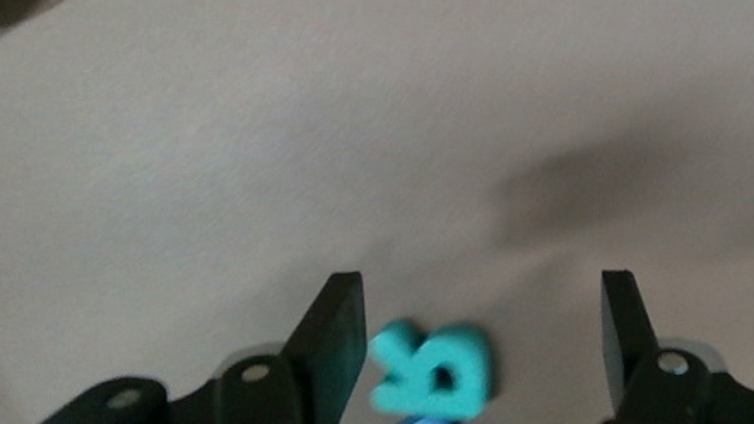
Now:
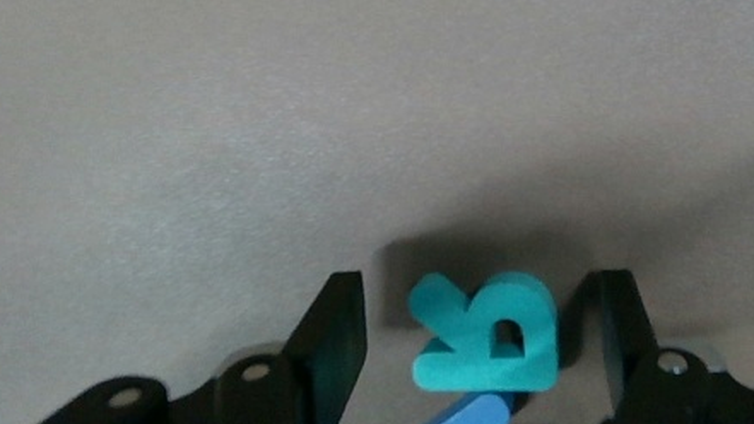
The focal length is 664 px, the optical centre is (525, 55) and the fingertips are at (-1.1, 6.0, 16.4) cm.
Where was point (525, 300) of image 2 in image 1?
[460, 352]
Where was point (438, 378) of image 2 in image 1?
[387, 404]
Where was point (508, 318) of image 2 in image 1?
[444, 366]
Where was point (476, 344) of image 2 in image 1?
[417, 383]
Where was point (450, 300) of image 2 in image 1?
[398, 348]
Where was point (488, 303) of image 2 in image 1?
[430, 353]
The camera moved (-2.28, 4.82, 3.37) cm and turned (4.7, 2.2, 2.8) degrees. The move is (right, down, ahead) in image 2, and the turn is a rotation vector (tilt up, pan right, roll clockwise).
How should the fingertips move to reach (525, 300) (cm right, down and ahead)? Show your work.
Match in image 1: (460, 352)
Lens distortion: small
Without the rotation = (460, 352) rotated by (-4.7, -2.2, -2.8) degrees = (448, 425)
Shift in y = 425 - 300 = 125 px
Pixels from centre = 425 - 55 = 370 px
Depth = (focal length × move down - pixels from centre × move ahead) / shift = (664 × 4.82 - 370 × 3.37) / 125 = (3200.48 - 1246.9) / 125 = 1953.58 / 125 = 15.6 cm
Right of the camera = (x - centre x) × depth / focal length = (525 - 525) × 15.6 / 664 = 0.0 cm
Down from the camera = (y - centre y) × depth / focal length = (300 - 55) × 15.6 / 664 = 5.8 cm
Offset = (right, down, depth) - fingertips = (0.0, 5.8, 15.6) - (-1.1, 6.0, 16.4) = (1.1, -0.2, -0.8) cm
Would the fingertips close on that exact spot? yes
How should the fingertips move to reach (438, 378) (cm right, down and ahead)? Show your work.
Match in image 1: (387, 404)
Lens distortion: small
Without the rotation = (387, 404) rotated by (-4.7, -2.2, -2.8) degrees = (372, 488)
Shift in y = 488 - 378 = 110 px
Pixels from centre = 488 - 55 = 433 px
Depth = (focal length × move down - pixels from centre × move ahead) / shift = (664 × 4.82 - 433 × 3.37) / 110 = (3200.48 - 1459.21) / 110 = 1741.27 / 110 = 15.8 cm
Right of the camera = (x - centre x) × depth / focal length = (438 - 525) × 15.8 / 664 = -2.1 cm
Down from the camera = (y - centre y) × depth / focal length = (378 - 55) × 15.8 / 664 = 7.7 cm
Offset = (right, down, depth) - fingertips = (-2.1, 7.7, 15.8) - (-1.1, 6.0, 16.4) = (-1.0, 1.7, -0.6) cm
Would the fingertips close on that exact spot? maybe
